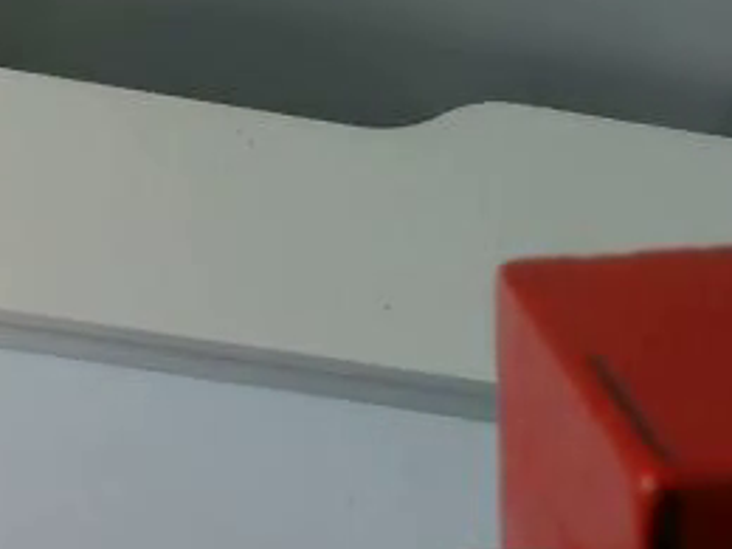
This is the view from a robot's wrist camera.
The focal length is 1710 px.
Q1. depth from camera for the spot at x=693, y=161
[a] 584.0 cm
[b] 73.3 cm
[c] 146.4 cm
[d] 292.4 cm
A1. [b] 73.3 cm

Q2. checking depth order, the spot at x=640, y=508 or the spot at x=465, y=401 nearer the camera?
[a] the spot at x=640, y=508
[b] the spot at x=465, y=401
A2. [a] the spot at x=640, y=508

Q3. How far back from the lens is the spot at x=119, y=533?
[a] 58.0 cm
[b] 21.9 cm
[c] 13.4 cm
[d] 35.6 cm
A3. [a] 58.0 cm

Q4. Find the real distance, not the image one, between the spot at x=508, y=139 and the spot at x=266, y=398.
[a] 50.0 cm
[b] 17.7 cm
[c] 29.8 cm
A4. [b] 17.7 cm

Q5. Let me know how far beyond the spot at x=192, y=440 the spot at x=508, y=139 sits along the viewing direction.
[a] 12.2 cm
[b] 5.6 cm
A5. [a] 12.2 cm

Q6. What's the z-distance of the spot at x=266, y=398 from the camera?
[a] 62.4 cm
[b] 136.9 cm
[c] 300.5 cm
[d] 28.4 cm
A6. [a] 62.4 cm

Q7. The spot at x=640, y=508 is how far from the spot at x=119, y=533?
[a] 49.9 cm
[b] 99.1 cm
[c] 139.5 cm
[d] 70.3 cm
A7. [a] 49.9 cm

